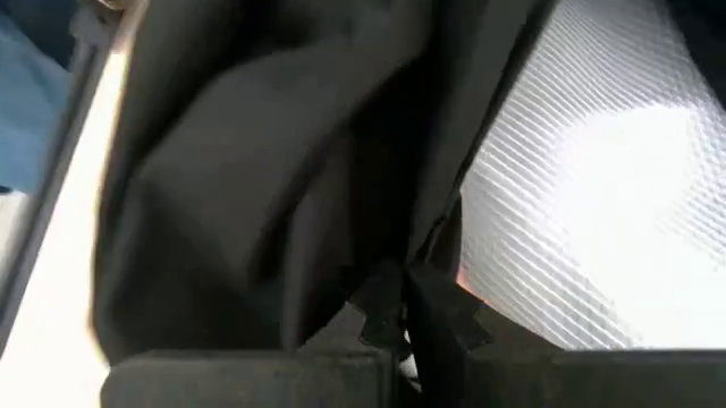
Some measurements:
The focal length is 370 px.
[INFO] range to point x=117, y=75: 8 inches
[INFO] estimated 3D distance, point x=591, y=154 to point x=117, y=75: 9 inches
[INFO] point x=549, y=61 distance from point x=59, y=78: 10 inches
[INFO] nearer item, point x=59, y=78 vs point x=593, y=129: Point x=593, y=129
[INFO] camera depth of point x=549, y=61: 6 inches
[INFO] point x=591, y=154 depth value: 6 inches
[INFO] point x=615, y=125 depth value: 6 inches
